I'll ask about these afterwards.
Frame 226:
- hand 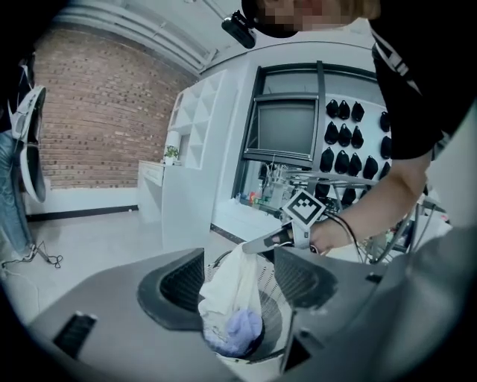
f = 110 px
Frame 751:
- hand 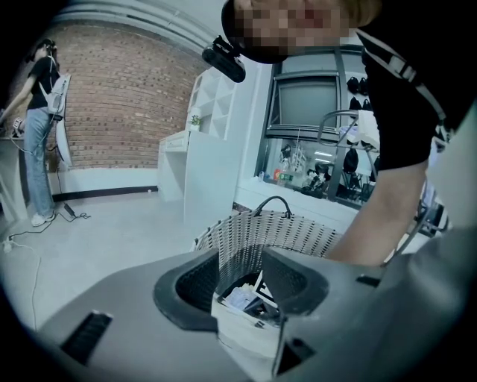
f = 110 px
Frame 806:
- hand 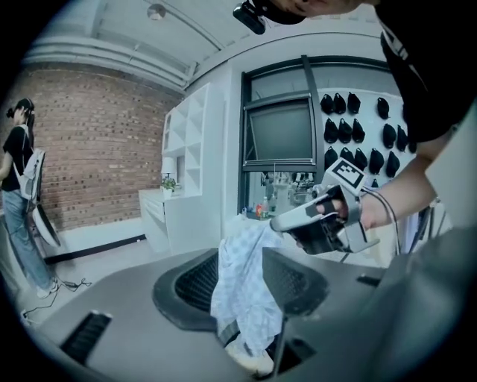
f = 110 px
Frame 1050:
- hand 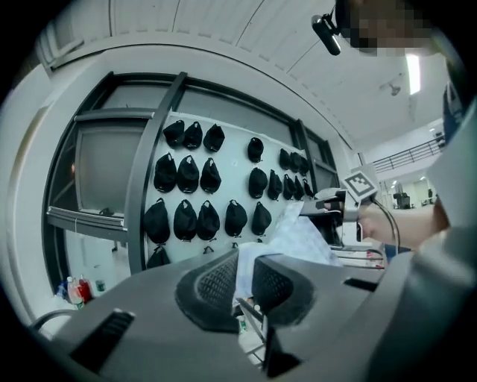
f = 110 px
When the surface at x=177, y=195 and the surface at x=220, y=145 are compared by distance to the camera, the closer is the surface at x=177, y=195.
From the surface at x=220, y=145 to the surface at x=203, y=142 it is 0.13 m.
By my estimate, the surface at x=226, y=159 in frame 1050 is 0.90 m from the camera.
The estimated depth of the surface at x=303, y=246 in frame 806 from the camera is 0.18 m.
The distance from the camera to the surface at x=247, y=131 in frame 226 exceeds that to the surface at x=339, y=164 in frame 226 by 0.49 m.
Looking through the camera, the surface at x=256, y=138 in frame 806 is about 1.50 m away.
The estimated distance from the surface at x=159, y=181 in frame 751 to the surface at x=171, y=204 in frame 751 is 0.44 m.
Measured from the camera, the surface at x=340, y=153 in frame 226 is 0.93 m away.
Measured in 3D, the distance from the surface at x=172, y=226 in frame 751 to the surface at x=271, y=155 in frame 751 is 1.52 m.
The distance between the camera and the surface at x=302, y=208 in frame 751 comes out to 0.93 m.
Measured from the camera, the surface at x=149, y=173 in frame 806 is 1.42 m away.
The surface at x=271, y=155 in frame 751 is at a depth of 1.58 m.
